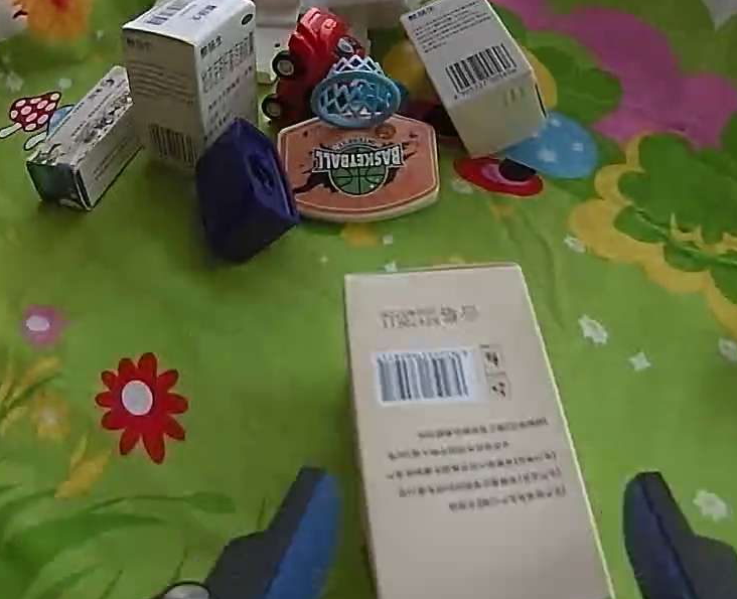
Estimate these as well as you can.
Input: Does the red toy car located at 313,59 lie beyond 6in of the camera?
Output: yes
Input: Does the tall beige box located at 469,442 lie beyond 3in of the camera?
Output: yes
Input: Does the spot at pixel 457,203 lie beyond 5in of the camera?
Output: yes
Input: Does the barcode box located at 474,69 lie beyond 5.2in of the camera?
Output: yes
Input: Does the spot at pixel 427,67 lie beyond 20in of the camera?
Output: no
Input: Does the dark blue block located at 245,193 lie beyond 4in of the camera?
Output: yes
